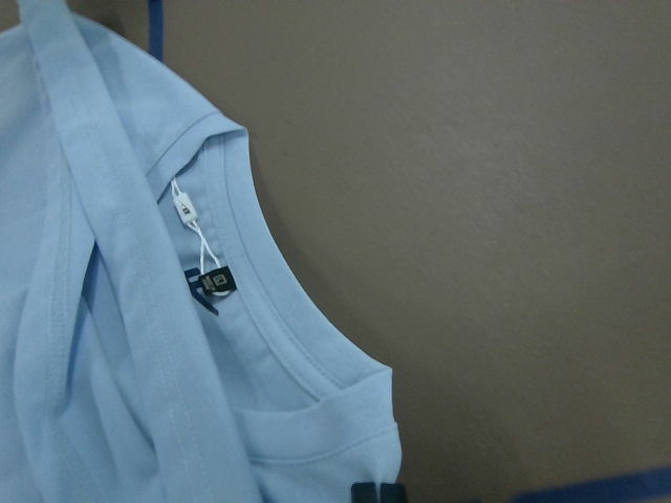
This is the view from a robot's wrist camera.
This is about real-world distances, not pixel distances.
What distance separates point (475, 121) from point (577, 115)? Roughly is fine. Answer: 0.05m.
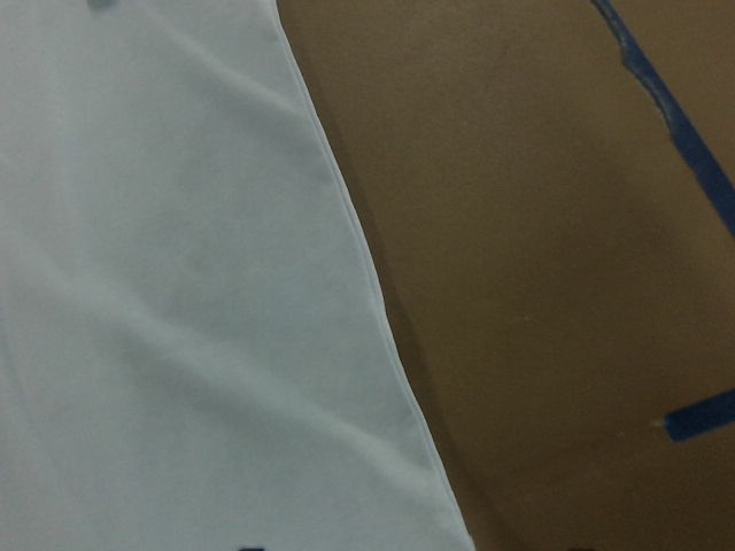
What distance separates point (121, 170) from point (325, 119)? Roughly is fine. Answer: 0.11m.
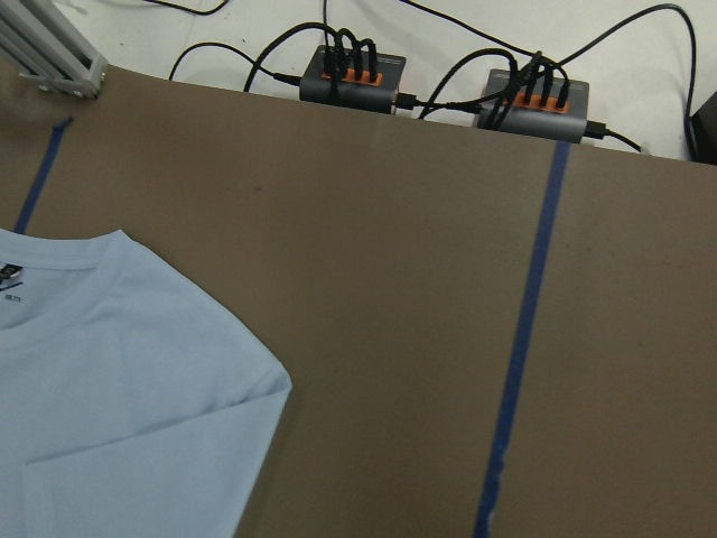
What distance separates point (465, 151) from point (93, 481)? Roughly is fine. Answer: 0.36m.
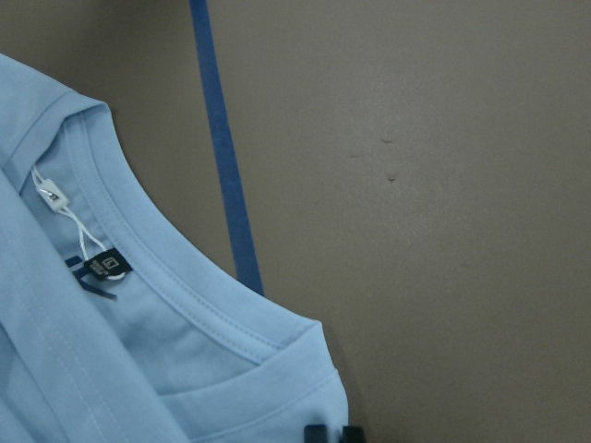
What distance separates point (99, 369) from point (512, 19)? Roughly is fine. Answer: 0.27m.
